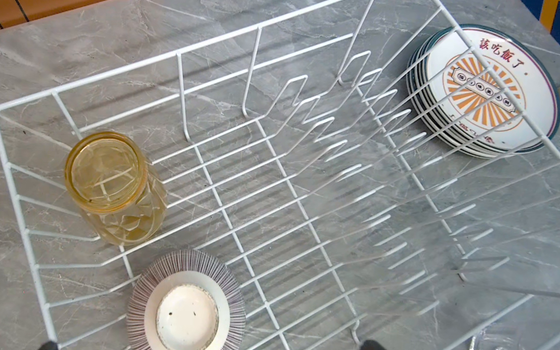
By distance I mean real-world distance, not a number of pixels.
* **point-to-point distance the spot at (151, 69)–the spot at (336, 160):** 26.3cm
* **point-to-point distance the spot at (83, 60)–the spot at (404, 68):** 44.7cm
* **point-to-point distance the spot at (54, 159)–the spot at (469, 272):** 49.8cm
